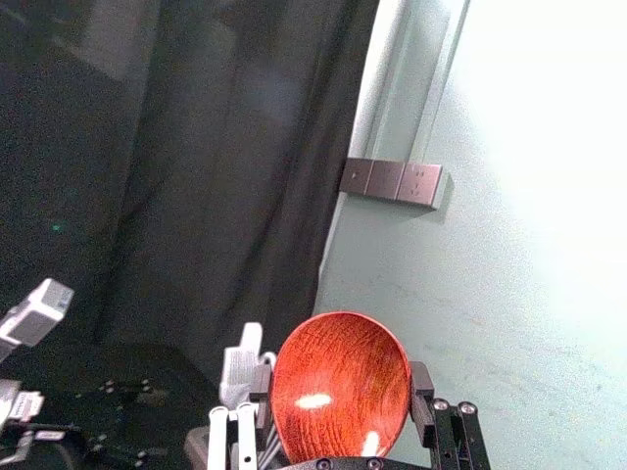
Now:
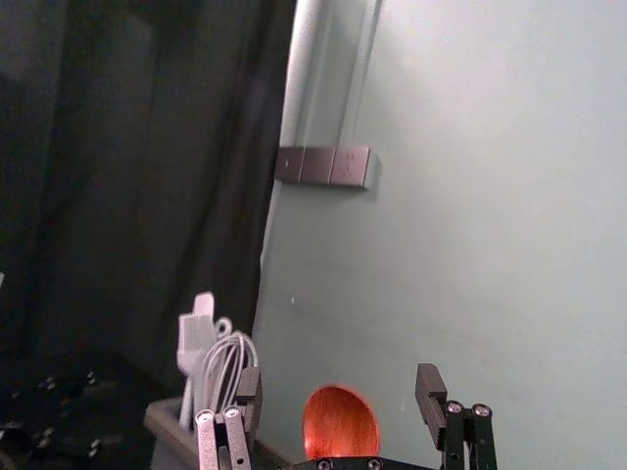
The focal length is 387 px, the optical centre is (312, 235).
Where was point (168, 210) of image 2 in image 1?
[234, 215]
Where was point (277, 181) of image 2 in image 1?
[343, 193]
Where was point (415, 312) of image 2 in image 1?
[477, 346]
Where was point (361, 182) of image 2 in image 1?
[430, 202]
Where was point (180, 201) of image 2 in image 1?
[246, 207]
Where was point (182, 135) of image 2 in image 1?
[253, 143]
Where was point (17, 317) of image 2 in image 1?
[94, 306]
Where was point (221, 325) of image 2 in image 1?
[266, 359]
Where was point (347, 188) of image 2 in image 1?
[414, 206]
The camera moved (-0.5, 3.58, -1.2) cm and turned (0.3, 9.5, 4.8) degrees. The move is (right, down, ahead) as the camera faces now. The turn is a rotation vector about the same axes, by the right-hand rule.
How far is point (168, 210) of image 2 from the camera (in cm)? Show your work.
Match in image 1: (234, 215)
Lens distortion: small
Without the rotation = (234, 215) rotated by (-0.3, -9.5, -4.8) degrees = (163, 226)
Parallax in y = 226 - 210 = 16 px
Pixels from centre = 226 - 235 = -9 px
Depth = (focal length * move down - pixels from centre * move ahead) / parallax = (387 * 3.58 - (-9) * (-1.2)) / 16 = (1385.46 - 10.8) / 16 = 1374.66 / 16 = 85.9 cm
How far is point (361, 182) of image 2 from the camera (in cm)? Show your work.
Match in image 1: (430, 202)
Lens distortion: small
Without the rotation = (430, 202) rotated by (-0.3, -9.5, -4.8) degrees = (360, 198)
Parallax in y = 198 - 182 = 16 px
Pixels from centre = 198 - 235 = -37 px
Depth = (focal length * move down - pixels from centre * move ahead) / parallax = (387 * 3.58 - (-37) * (-1.2)) / 16 = (1385.46 - 44.4) / 16 = 1341.06 / 16 = 83.8 cm
